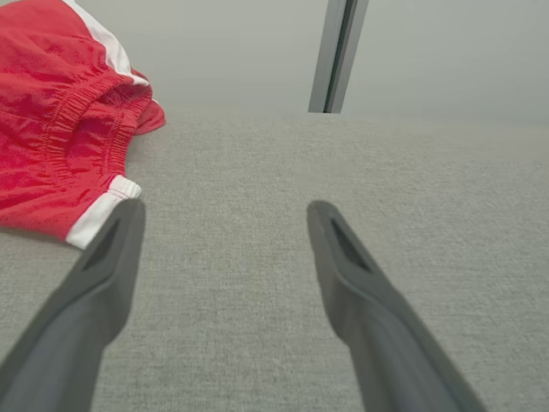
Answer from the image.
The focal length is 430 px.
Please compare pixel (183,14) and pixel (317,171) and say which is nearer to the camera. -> pixel (317,171)
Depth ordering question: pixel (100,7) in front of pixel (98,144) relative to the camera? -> no
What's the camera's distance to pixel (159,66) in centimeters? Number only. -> 71.3
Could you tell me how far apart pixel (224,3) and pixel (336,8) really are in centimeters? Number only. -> 18.5
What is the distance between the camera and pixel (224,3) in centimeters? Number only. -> 66.4
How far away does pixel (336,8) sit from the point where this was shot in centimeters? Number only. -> 69.4
